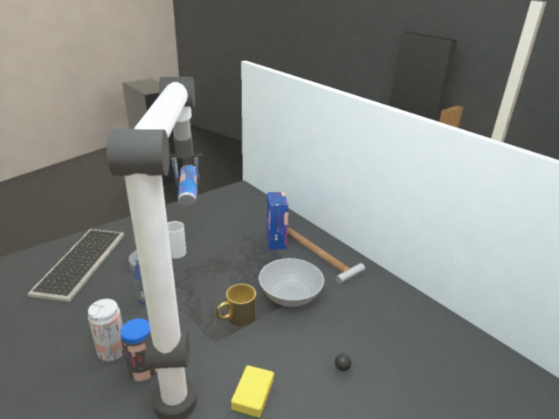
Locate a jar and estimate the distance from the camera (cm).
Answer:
(106,329), 105.0 cm

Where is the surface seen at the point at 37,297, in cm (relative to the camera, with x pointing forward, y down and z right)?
(129.5, 25.9, -71.2)

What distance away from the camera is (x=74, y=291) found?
4.291ft

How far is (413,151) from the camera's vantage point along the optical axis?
1.245 m

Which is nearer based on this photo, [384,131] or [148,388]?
[148,388]

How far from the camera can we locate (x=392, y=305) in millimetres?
1317

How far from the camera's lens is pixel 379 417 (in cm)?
99.6

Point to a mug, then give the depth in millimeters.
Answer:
(239, 310), 1195 millimeters

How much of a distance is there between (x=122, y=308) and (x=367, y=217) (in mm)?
815

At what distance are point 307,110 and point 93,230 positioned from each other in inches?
34.65

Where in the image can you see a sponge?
(252,392)

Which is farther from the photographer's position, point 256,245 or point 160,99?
point 256,245

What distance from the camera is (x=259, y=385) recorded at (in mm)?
1018

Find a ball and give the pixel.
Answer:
(342, 362)

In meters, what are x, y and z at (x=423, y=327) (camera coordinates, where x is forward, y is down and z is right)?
(1.243, 0.335, 0.407)

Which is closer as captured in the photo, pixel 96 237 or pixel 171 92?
pixel 171 92

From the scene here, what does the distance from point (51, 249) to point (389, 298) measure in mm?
1140

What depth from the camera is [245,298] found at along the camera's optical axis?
1274mm

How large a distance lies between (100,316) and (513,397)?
3.291 feet

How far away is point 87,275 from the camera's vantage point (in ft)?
4.508

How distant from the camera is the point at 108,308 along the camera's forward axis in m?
1.058
